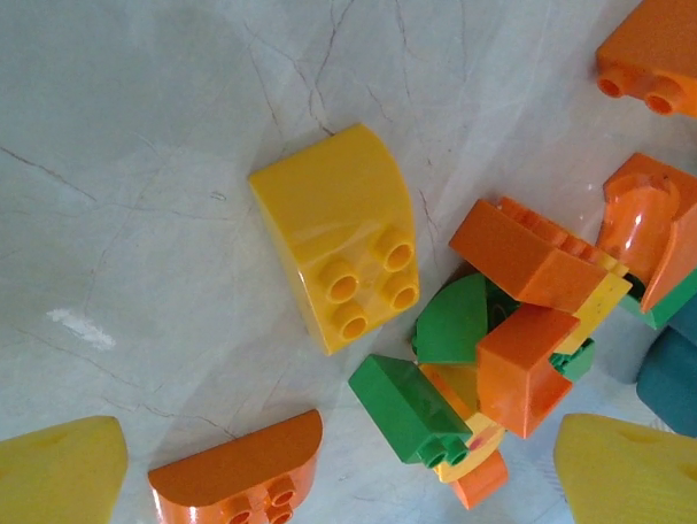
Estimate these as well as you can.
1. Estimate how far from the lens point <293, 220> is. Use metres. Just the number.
0.100
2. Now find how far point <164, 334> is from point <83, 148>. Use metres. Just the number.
0.053
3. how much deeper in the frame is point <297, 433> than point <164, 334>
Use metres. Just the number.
0.049
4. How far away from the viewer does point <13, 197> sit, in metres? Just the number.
0.080
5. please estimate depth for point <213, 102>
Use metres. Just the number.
0.090
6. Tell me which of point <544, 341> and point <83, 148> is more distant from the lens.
point <544, 341>
